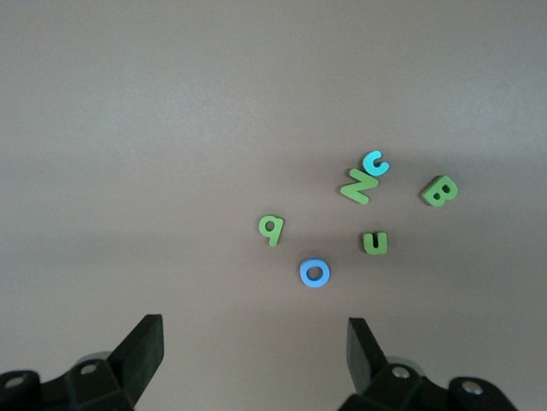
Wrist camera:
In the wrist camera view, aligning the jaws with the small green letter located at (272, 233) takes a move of 6 mm right and 19 mm up.
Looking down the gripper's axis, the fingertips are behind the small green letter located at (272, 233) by 199 mm.
